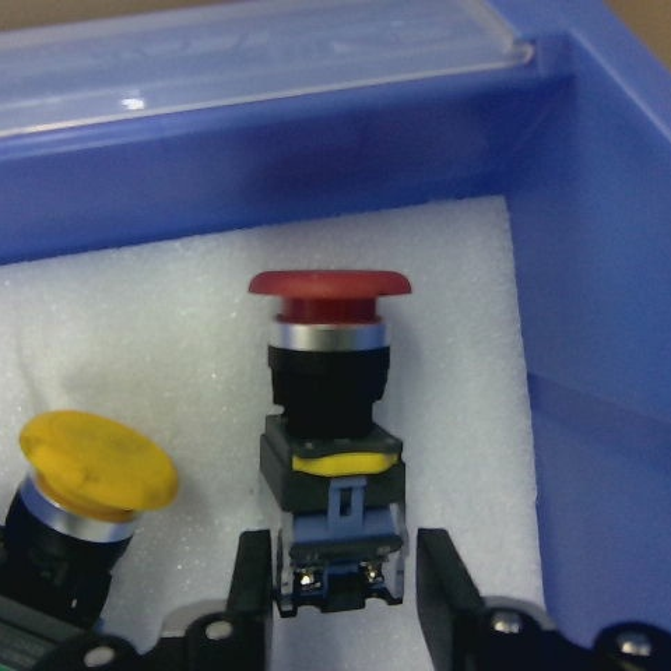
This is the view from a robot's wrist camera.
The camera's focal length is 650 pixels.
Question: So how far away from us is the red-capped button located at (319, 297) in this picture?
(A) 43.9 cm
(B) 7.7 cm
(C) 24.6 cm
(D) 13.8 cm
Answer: D

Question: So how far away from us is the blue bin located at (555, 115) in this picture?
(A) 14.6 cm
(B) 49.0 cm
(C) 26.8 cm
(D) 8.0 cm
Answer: A

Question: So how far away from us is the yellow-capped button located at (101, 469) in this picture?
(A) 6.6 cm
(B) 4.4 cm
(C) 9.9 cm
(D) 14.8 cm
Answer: D

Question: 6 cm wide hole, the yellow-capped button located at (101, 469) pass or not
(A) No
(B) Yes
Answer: B

